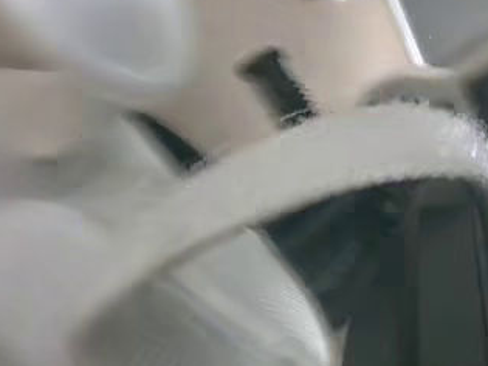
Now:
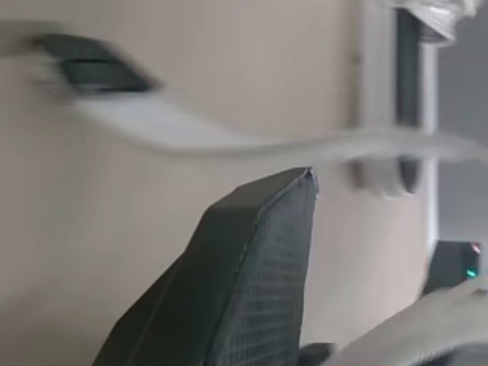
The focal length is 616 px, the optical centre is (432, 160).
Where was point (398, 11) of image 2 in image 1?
out of view
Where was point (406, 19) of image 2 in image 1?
out of view
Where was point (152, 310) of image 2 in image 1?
on the gripper
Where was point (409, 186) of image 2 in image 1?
out of view
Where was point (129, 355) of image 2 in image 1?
on the gripper
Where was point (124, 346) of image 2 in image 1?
on the gripper
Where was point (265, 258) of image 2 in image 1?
on the gripper
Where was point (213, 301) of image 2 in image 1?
on the gripper
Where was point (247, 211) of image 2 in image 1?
on the gripper
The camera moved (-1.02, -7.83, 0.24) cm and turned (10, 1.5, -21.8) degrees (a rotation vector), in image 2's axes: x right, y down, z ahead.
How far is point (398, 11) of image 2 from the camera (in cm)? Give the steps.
In image 1: out of view, so can't triangulate
Depth by eye ≈ 39.8 cm
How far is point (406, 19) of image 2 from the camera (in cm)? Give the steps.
In image 1: out of view, so can't triangulate
Depth by eye ≈ 41.3 cm
